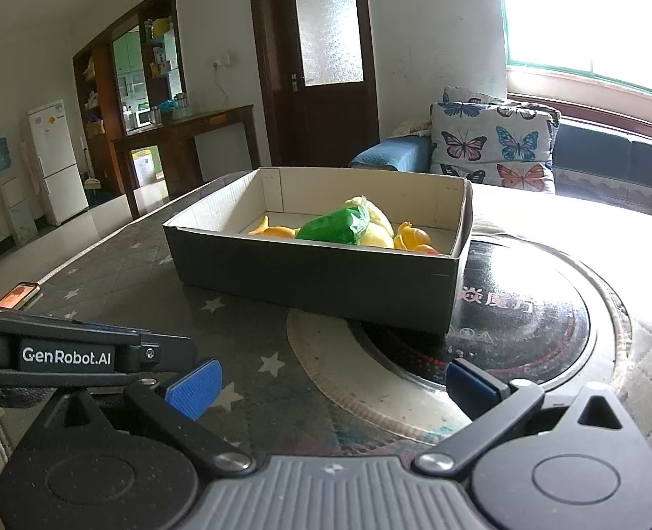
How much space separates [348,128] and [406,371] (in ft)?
7.670

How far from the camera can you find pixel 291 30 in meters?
2.196

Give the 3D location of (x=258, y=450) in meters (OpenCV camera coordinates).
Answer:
(-0.041, 0.110, 0.183)

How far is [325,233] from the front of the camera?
0.268 metres

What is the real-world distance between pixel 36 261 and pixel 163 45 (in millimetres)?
2468

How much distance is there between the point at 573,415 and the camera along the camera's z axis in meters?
0.061

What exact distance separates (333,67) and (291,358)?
2.549m

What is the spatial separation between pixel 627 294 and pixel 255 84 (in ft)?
8.512

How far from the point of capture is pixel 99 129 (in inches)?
132.14

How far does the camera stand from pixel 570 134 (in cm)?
137.6

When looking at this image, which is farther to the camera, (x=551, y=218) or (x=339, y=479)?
(x=551, y=218)

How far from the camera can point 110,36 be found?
2681mm

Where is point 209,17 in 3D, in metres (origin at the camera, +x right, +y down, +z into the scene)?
(-0.942, -1.986, 2.141)

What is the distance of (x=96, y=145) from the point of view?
3470 millimetres

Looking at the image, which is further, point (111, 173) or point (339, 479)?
point (111, 173)

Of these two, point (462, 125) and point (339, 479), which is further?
point (462, 125)

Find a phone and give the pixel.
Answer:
[18,295]

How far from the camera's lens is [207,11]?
211.8 centimetres

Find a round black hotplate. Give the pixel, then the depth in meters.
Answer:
(519, 326), 0.254 meters

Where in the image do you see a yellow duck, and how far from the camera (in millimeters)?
(409, 235), 316 millimeters
